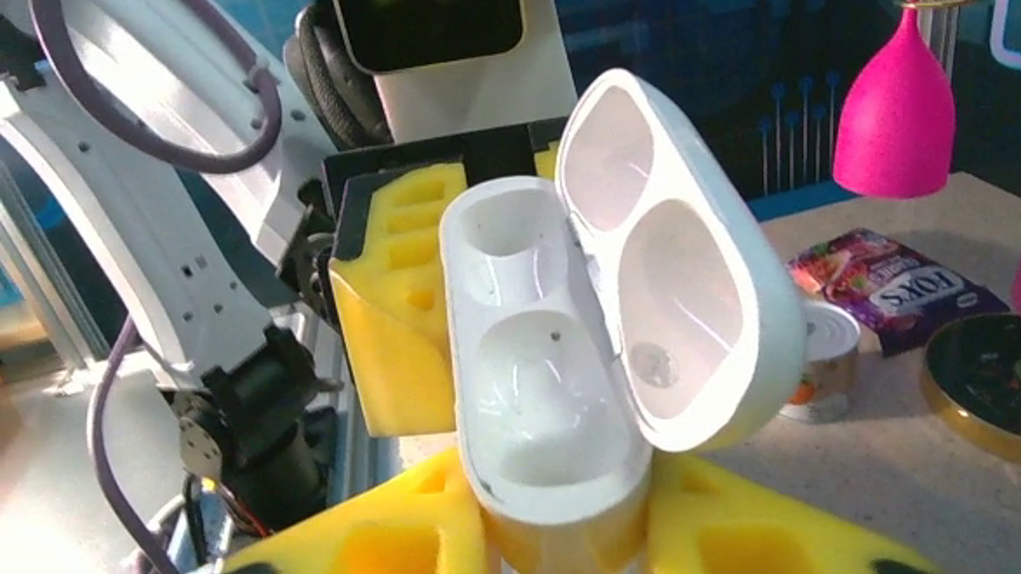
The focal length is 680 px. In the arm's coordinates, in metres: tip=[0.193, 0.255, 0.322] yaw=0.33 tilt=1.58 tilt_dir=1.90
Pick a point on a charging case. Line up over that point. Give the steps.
Charging case: at (548, 510)
Spot straight below the gripper: (569, 489)
Offset right in the picture ≈ -0.001 m
Offset up in the picture ≈ -0.015 m
Picture right, in the arm's axes = (cos(yaw), sin(yaw)) = (cos(0.33), sin(0.33)) = (0.946, 0.324)
Picture up, in the arm's axes = (-sin(yaw), cos(yaw)) = (-0.324, 0.946)
Move = offset right * picture right + offset up * picture up = -0.001 * (0.946, 0.324) + (-0.015) * (-0.324, 0.946) = (0.004, -0.015) m
Target = tip + move = (0.193, 0.255) + (0.004, -0.015) = (0.197, 0.240) m
Distance to move = sqrt(0.004^2 + (-0.015)^2) = 0.016 m
Lined up before moving (within 0.02 m)? 0.016 < 0.02, so yes
